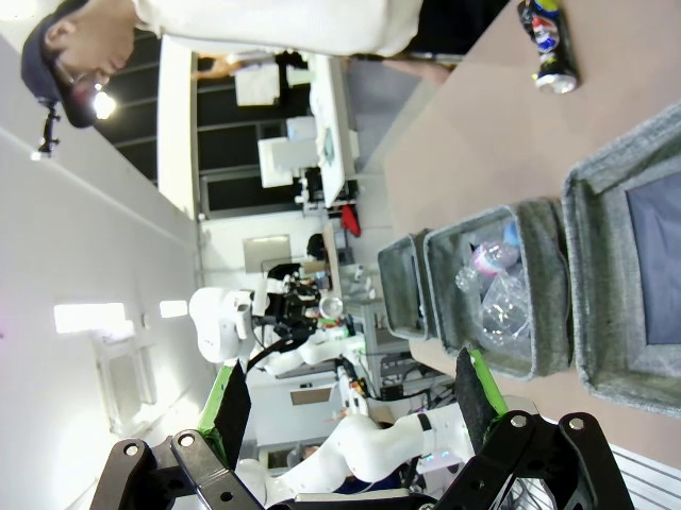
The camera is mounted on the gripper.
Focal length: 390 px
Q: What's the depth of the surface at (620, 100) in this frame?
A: Around 1.0 feet.
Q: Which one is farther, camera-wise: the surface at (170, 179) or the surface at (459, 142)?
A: The surface at (170, 179).
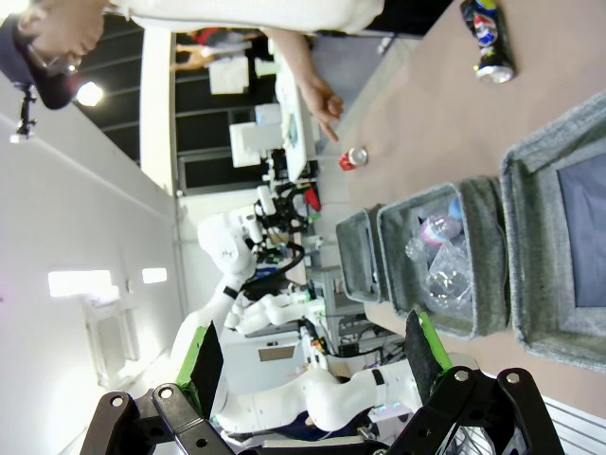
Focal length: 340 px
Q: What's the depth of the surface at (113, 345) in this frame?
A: Around 9.2 feet.
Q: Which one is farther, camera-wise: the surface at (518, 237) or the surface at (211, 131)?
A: The surface at (211, 131).
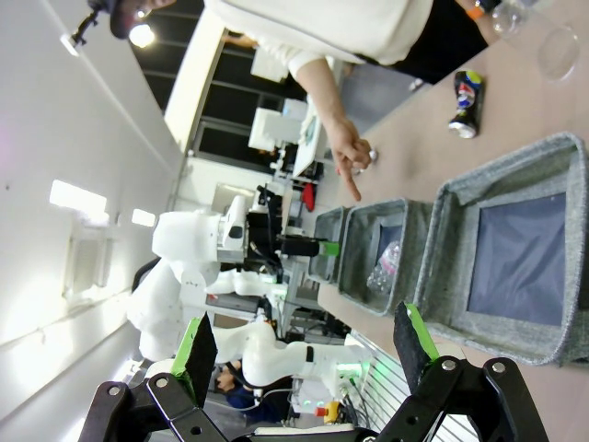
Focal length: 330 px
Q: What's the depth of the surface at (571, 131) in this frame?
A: Around 1.0 feet.
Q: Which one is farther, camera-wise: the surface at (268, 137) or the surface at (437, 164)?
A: The surface at (268, 137).
